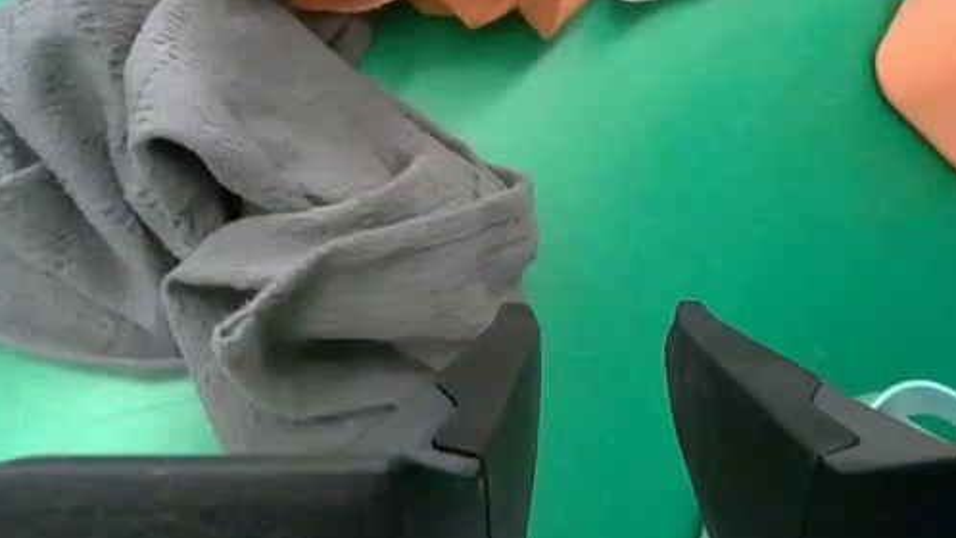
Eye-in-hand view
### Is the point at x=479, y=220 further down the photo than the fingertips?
no

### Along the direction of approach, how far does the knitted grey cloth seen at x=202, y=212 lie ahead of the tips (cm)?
15.0 cm

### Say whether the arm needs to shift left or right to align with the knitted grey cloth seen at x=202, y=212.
left

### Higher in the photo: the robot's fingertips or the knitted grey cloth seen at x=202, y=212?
the knitted grey cloth seen at x=202, y=212

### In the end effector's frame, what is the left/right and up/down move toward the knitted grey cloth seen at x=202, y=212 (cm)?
left: 15.4 cm, then down: 2.8 cm

